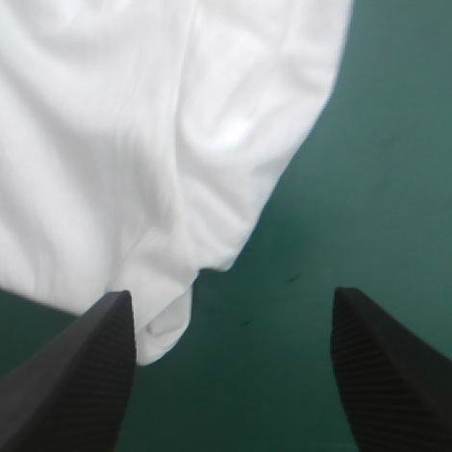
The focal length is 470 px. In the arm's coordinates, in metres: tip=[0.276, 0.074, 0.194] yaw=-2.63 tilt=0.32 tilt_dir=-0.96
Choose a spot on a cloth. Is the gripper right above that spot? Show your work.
Cloth: pixel (109, 135)
Where the gripper would land: (231, 258)
Offset right in the picture ≈ -0.060 m
Offset up in the picture ≈ 0.058 m
Picture right, in the arm's axes = (cos(yaw), sin(yaw)) = (cos(-2.63), sin(-2.63)) = (-0.872, -0.490)
Picture up, in the arm's axes = (-sin(yaw), cos(yaw)) = (0.490, -0.872)
Move = offset right · picture right + offset up · picture up = -0.060 · (-0.872, -0.490) + 0.058 · (0.490, -0.872) = (0.081, -0.021) m
Goal = tip + move = (0.276, 0.074) + (0.081, -0.021) = (0.357, 0.053) m
Length of the move = √(0.081² + (-0.021)²) = 0.084 m
Lined up (within 0.02 m)? 0.084 ≥ 0.02, so no
